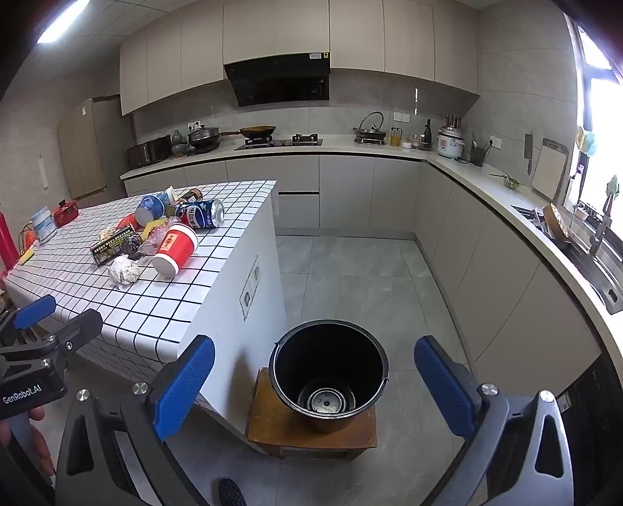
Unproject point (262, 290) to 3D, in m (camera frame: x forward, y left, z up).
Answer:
(0.738, 0.160, -0.070)

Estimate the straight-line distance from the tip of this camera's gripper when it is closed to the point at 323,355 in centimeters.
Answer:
48.4

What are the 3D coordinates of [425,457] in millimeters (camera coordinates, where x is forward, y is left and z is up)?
(691, -477, -809)

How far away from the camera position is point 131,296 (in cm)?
31.8

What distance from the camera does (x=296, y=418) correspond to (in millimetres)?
550

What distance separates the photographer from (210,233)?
18.78 inches

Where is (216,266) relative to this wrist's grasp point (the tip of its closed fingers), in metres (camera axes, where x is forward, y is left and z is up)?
(0.256, 0.167, 0.039)

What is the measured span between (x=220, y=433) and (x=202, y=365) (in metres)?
1.070

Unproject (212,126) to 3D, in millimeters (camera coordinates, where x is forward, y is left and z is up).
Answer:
(1967, 1029, 1436)

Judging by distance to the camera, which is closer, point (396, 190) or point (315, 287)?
point (315, 287)

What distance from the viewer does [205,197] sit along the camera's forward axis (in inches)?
26.10

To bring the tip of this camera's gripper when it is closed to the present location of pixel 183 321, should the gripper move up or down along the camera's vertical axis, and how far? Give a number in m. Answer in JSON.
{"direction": "down", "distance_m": 0.036}

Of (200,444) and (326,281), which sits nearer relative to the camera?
(200,444)

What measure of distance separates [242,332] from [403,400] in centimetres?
84.6

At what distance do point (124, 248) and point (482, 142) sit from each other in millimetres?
2333

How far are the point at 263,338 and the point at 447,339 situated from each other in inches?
41.72

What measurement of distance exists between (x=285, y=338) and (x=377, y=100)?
2.191m

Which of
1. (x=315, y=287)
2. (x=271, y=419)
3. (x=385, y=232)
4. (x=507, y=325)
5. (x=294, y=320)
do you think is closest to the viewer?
(x=271, y=419)

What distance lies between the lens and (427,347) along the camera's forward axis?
91 mm

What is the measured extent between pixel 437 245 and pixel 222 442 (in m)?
1.706

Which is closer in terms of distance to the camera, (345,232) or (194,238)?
(194,238)

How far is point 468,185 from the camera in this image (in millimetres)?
1035

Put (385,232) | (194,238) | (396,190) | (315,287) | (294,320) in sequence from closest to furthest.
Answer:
(194,238), (294,320), (315,287), (396,190), (385,232)

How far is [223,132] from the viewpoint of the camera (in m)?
1.643

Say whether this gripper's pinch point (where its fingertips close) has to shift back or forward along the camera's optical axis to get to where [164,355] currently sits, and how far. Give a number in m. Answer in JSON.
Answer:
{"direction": "forward", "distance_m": 0.117}

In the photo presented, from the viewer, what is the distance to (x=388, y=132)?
1898 millimetres

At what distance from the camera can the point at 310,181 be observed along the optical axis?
69.84 inches
